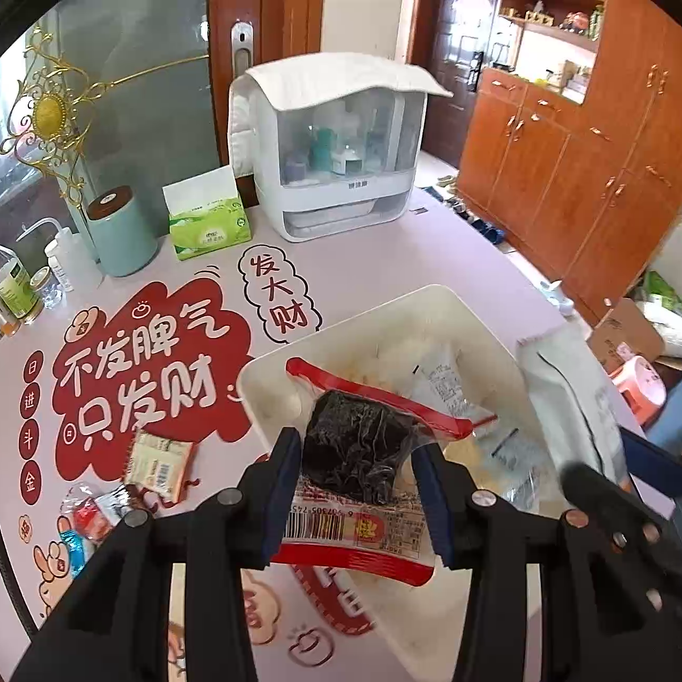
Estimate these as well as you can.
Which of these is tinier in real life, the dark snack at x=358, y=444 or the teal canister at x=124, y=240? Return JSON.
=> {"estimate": "dark snack"}
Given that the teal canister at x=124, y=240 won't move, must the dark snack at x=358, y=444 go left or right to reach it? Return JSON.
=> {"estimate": "left"}
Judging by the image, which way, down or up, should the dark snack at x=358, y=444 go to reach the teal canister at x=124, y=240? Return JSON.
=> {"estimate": "up"}
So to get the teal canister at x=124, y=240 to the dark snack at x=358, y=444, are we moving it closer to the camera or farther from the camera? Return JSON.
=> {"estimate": "closer"}
